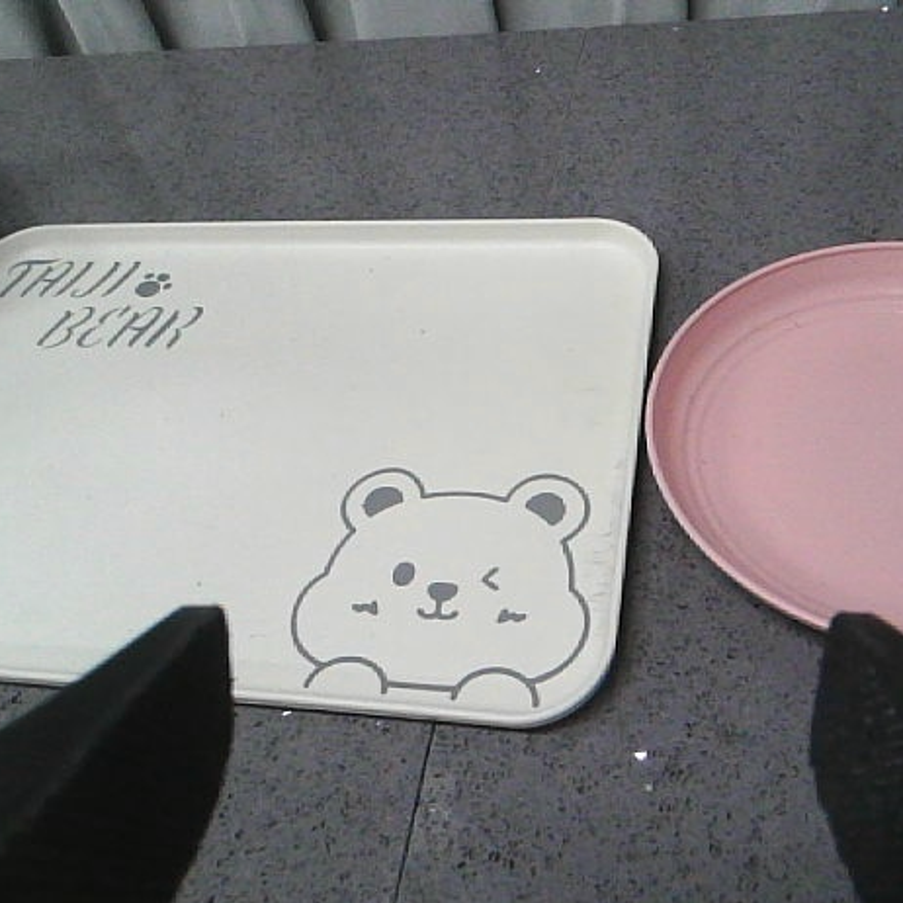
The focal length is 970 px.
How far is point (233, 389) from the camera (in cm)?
46.2
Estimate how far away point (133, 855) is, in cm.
9.4
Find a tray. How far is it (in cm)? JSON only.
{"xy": [350, 434], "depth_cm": 43.3}
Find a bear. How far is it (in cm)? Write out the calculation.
Pixel: (446, 591)
Endpoints: (323, 570), (580, 593)
Span in pixels = sqrt((580 - 323)^2 + (593 - 570)^2) = 258 px
True span ≈ 10.4 cm
Depth = focal length * true span / span in pixels = 970 * 10.4 / 258 = 39.1 cm
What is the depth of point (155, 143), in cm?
62.5
